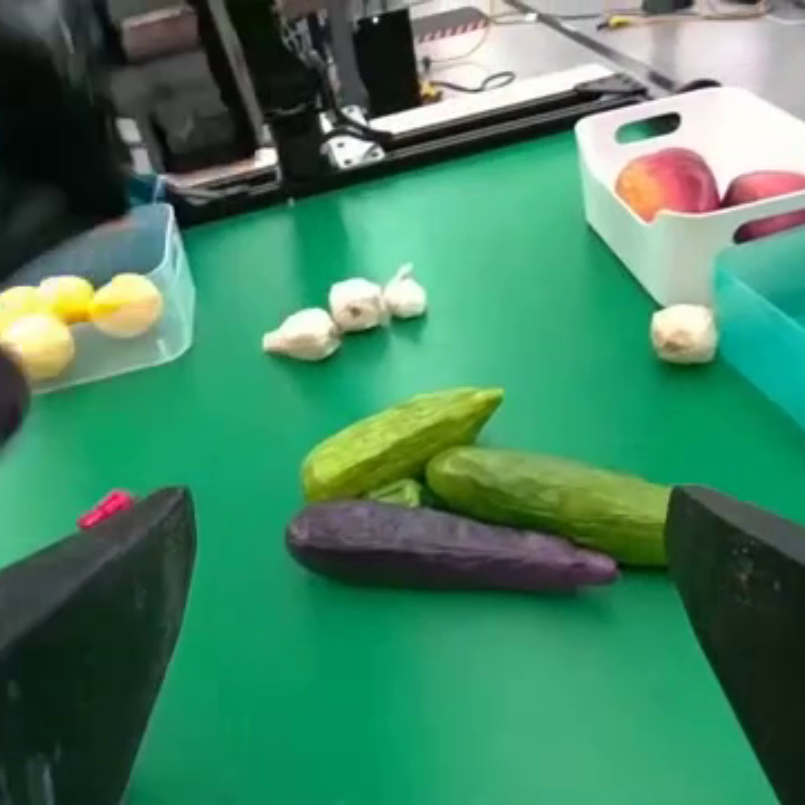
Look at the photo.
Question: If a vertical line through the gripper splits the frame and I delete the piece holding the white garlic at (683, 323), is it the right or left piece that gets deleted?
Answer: right

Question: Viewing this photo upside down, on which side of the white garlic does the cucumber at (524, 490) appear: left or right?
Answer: right

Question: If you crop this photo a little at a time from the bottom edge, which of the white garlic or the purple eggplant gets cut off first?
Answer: the purple eggplant

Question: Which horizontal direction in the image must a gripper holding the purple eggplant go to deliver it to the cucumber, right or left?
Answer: right

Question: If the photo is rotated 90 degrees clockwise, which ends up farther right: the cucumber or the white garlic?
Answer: the white garlic

